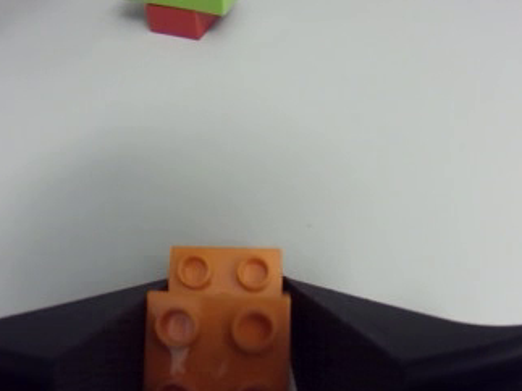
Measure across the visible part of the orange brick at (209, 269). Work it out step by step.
True size ≈ 2.7 cm
Opposite edges: (170, 268), (280, 273)
Size in the image = √((280 − 170)² + (273 − 268)²) = 110 px
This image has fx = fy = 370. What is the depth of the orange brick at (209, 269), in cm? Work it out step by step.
Depth = focal length × true size / size in the image = 370 × 2.7 / 110 = 9.1 cm
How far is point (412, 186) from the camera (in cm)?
13.7
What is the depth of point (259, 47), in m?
0.182
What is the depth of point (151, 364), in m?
0.071
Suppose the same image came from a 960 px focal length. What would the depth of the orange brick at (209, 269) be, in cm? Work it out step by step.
Depth = focal length × true size / size in the image = 960 × 2.7 / 110 = 23.6 cm
